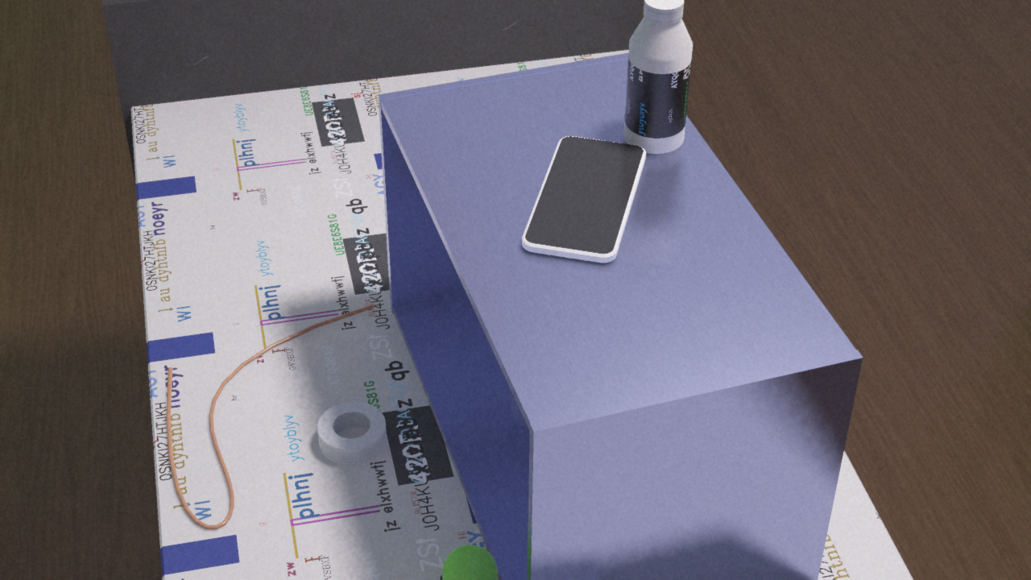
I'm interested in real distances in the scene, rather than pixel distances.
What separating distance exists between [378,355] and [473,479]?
18.4 centimetres

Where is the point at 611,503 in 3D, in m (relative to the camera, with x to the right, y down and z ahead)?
(0.067, 0.149, 1.085)

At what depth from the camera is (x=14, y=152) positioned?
2.921m

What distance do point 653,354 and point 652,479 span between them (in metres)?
0.088

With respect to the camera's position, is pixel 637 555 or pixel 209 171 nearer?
pixel 637 555

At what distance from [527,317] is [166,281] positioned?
0.527 m

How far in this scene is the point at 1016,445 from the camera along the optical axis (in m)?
2.353

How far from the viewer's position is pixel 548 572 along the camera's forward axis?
1111 mm

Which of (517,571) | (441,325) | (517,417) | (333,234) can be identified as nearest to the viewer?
(517,571)

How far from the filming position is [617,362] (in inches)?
41.95

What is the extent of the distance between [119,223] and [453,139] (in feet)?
5.330

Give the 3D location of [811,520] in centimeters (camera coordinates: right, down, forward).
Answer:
(22.2, 17.3, 117.1)

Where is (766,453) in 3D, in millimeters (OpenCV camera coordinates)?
(177, 116, 1104)

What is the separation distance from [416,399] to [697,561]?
1.083ft

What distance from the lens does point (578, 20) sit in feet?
5.863

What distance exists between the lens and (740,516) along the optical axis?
114.0cm

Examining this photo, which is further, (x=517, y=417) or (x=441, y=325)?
(x=441, y=325)

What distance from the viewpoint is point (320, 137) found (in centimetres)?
168.7

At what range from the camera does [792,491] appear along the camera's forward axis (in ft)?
3.743

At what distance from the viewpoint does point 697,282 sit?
3.713ft

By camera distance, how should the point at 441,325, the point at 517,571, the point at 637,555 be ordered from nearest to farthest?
the point at 637,555 → the point at 517,571 → the point at 441,325

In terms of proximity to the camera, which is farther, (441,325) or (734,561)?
(441,325)

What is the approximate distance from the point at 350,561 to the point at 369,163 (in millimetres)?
543
